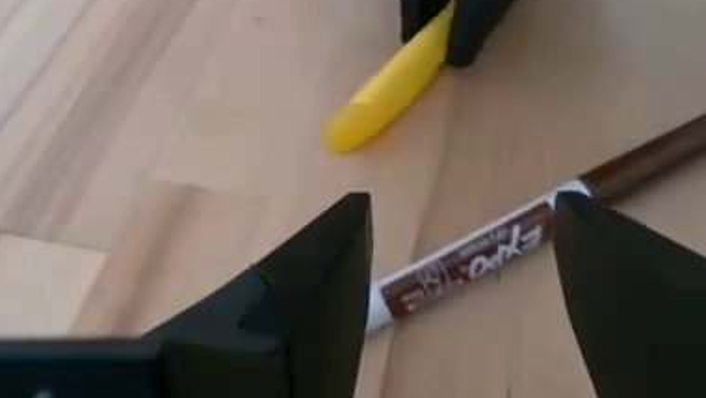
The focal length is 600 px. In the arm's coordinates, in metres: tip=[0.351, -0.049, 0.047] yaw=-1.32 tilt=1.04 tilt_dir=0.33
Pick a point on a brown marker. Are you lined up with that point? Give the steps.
Brown marker: at (513, 237)
Going straight down, the gripper lands at: (484, 328)
Error right in the picture: about 0.009 m
Error up in the picture: about 0.020 m
Picture right, in the arm's axes = (cos(yaw), sin(yaw)) = (cos(-1.32), sin(-1.32)) = (0.248, -0.969)
Picture up, in the arm's axes = (-sin(yaw), cos(yaw)) = (0.969, 0.248)
Move = error right * picture right + error up * picture up = 0.009 * (0.248, -0.969) + 0.020 * (0.969, 0.248) = (0.022, -0.004) m
Goal = tip + move = (0.351, -0.049) + (0.022, -0.004) = (0.373, -0.053) m
Length of the move = sqrt(0.022^2 + (-0.004)^2) = 0.022 m
Lined up (within 0.02 m)? 0.022 >= 0.02, so no
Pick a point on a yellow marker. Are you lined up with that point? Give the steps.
Yellow marker: at (385, 97)
Going straight down, the gripper lands at: (484, 328)
Error right in the picture: about -0.025 m
Error up in the picture: about 0.068 m
Picture right, in the arm's axes = (cos(yaw), sin(yaw)) = (cos(-1.32), sin(-1.32)) = (0.248, -0.969)
Picture up, in the arm's axes = (-sin(yaw), cos(yaw)) = (0.969, 0.248)
Move = error right * picture right + error up * picture up = -0.025 * (0.248, -0.969) + 0.068 * (0.969, 0.248) = (0.060, 0.041) m
Goal = tip + move = (0.351, -0.049) + (0.060, 0.041) = (0.411, -0.008) m
Length of the move = sqrt(0.060^2 + 0.041^2) = 0.073 m
Lined up (within 0.02 m)? 0.073 >= 0.02, so no
